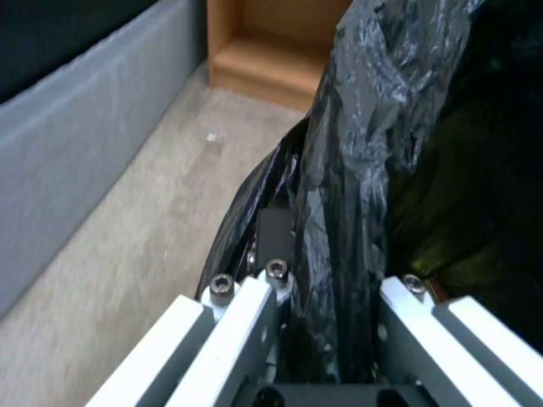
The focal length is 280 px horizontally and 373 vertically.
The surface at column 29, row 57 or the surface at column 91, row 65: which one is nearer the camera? the surface at column 29, row 57
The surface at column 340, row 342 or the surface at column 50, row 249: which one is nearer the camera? the surface at column 340, row 342
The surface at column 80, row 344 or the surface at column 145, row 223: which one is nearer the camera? the surface at column 80, row 344
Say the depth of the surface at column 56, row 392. 344 millimeters
